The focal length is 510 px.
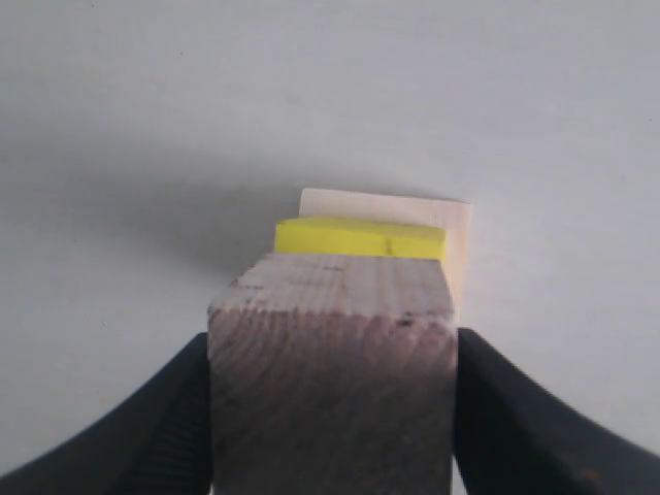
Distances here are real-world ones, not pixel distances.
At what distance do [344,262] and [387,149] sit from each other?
0.618ft

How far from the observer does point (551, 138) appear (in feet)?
0.95

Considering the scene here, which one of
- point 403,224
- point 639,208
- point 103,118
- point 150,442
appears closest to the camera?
point 150,442

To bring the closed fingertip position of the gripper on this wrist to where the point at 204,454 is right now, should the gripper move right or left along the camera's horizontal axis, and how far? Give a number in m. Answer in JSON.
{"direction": "left", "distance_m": 0.026}

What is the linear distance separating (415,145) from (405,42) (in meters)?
0.06

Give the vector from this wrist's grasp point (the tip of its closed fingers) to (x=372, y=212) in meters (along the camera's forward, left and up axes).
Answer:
(0.116, -0.019, 0.041)

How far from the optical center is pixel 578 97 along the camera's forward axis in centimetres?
28.4

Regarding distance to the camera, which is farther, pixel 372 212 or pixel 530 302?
pixel 530 302

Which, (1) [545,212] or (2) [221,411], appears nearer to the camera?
(2) [221,411]

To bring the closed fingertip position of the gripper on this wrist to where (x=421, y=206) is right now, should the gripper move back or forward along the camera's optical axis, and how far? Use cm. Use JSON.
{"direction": "forward", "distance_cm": 11.2}

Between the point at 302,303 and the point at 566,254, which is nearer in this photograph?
the point at 302,303

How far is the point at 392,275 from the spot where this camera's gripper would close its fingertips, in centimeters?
2.6

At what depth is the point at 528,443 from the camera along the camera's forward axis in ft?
0.24

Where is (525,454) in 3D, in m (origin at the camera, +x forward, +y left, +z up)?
(0.076, -0.029, -0.033)

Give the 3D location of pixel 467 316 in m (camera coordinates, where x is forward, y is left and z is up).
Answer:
(0.307, -0.084, -0.053)

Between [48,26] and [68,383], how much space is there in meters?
0.26

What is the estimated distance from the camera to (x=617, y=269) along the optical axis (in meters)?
0.28

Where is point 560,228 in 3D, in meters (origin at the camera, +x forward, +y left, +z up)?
(0.291, -0.132, 0.000)

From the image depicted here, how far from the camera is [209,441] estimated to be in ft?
0.34

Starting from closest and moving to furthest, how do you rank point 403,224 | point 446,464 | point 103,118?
point 446,464
point 403,224
point 103,118

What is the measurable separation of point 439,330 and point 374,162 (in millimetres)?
226

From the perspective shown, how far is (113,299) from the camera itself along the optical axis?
1.204ft

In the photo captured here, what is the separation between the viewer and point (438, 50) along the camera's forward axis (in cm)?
30.0

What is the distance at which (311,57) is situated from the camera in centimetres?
31.9

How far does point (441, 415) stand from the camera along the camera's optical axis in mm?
99

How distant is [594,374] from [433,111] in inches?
6.96

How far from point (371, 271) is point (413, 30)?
22.2 cm
